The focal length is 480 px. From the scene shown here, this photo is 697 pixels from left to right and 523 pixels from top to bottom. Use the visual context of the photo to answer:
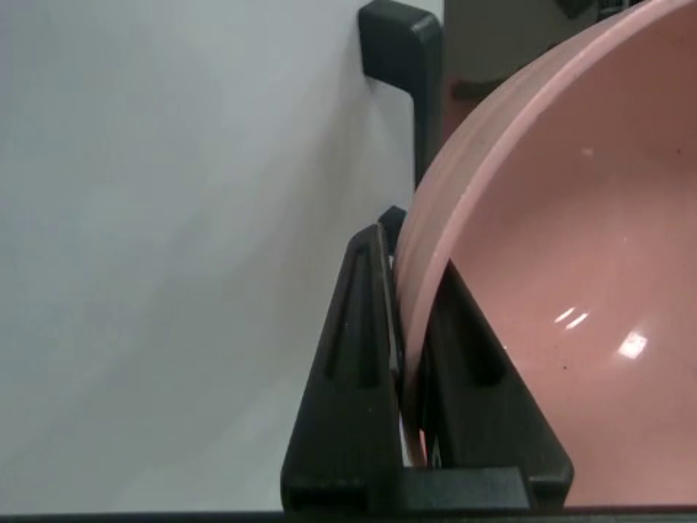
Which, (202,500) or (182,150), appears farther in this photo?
(202,500)

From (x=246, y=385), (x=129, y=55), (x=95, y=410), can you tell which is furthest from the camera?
(x=246, y=385)

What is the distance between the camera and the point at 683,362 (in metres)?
0.147

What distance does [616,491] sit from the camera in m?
0.136

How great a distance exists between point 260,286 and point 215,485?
0.090m

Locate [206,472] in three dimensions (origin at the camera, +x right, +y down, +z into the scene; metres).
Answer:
(-0.051, 0.077, 0.170)

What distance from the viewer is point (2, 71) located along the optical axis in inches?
2.77

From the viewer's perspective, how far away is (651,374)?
14.9 centimetres

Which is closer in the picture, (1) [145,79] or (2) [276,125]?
(1) [145,79]

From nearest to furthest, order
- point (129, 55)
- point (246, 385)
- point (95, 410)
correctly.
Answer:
point (129, 55) < point (95, 410) < point (246, 385)

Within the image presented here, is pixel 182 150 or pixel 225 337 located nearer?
pixel 182 150

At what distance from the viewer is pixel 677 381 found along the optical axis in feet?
0.480

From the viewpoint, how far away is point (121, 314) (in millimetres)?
108

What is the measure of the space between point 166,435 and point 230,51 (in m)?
0.109

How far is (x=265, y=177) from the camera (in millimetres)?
123

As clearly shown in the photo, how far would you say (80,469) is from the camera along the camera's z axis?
12.1 cm

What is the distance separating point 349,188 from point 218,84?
2.48 inches

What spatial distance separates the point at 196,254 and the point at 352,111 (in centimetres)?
6.0

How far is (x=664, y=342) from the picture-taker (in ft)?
0.489

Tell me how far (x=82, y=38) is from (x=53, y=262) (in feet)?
0.133

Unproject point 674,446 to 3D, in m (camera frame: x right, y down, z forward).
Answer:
(0.101, 0.057, 0.142)

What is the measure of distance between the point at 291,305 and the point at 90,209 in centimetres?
8.0

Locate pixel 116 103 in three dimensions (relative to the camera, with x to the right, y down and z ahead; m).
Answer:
(-0.041, -0.028, 0.085)
